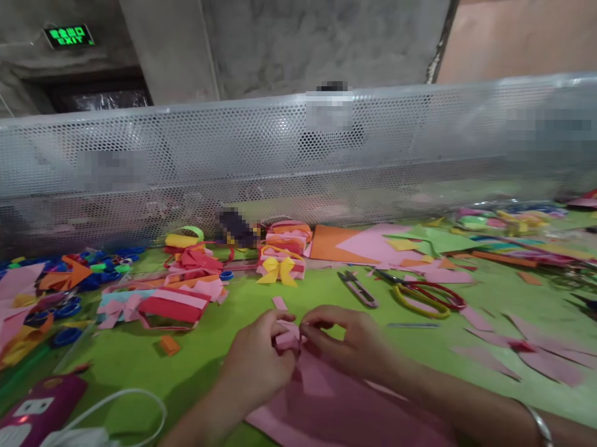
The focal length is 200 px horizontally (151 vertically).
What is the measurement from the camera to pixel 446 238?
65.7 centimetres

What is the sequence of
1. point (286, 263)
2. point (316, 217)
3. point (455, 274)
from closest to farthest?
1. point (286, 263)
2. point (455, 274)
3. point (316, 217)

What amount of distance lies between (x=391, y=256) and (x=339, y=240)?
143 mm

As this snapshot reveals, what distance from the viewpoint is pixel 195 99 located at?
1.365 meters

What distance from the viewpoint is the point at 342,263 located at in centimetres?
52.5

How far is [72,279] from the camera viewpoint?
0.343 m

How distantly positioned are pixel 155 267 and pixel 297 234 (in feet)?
1.410

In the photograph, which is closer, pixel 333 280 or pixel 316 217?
pixel 333 280

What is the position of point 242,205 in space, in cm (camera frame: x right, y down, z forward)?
(-20.9, -8.9, 71.1)

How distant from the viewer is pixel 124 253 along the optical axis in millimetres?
538

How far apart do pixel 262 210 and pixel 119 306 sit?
0.559m

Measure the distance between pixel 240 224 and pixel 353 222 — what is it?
17.13 inches

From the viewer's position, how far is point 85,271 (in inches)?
14.37

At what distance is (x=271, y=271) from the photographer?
17.31 inches

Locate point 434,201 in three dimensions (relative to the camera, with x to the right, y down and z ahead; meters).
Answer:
(0.499, -0.112, 0.885)

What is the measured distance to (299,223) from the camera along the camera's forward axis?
650mm

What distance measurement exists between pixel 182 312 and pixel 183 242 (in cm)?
29.4

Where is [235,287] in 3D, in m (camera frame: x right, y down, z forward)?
(-0.137, 0.186, 0.409)

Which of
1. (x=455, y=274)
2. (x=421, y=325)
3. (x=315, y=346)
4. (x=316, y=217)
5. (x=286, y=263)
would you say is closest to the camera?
(x=315, y=346)

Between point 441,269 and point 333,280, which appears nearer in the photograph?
point 333,280

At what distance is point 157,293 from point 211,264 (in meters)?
0.140

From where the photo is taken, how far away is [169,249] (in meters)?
0.515
